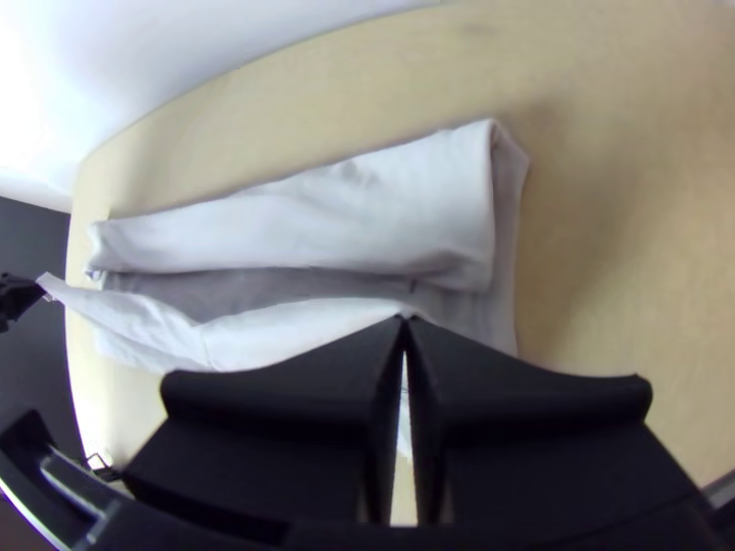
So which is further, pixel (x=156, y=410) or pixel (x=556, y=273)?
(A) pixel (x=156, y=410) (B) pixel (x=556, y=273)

A

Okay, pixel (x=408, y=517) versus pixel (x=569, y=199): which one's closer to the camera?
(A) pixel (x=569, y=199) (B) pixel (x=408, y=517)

A

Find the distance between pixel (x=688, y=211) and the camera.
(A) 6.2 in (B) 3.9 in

A

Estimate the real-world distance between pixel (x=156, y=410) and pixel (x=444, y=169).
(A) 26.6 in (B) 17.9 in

B

